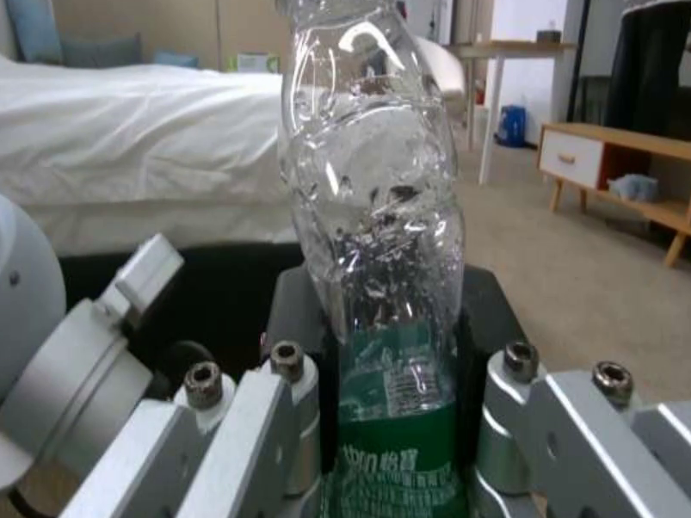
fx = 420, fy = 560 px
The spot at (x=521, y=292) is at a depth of 1.6 meters.
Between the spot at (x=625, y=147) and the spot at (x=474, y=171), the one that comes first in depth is the spot at (x=625, y=147).
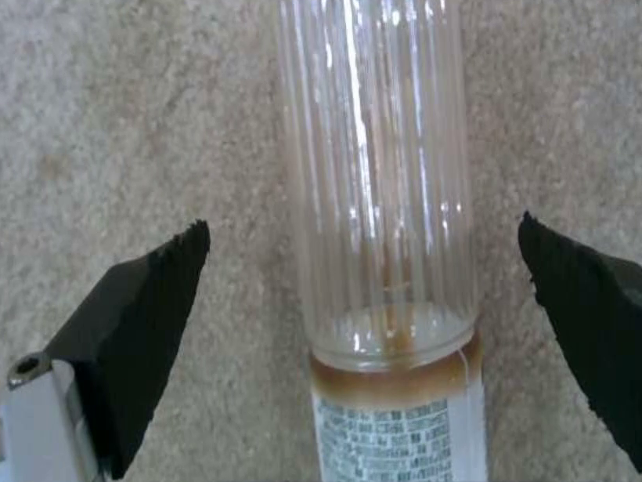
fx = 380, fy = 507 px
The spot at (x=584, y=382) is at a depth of 0.1 meters.
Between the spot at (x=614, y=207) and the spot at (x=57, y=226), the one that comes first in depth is the spot at (x=614, y=207).
